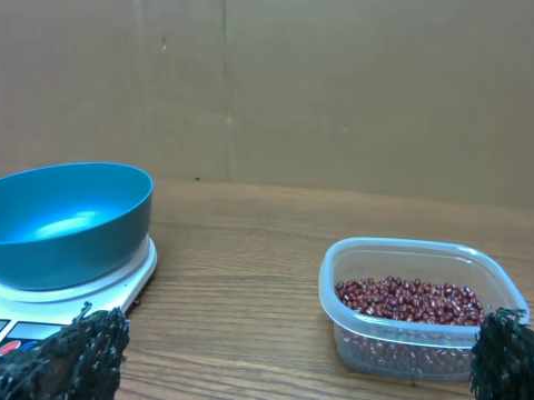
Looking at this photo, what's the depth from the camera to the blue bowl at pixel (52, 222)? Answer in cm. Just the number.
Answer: 39
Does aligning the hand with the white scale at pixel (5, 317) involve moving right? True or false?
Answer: False
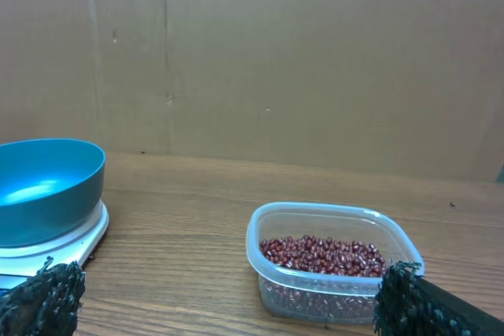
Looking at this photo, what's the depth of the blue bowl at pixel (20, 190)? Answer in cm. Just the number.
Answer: 39
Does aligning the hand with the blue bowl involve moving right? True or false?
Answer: False
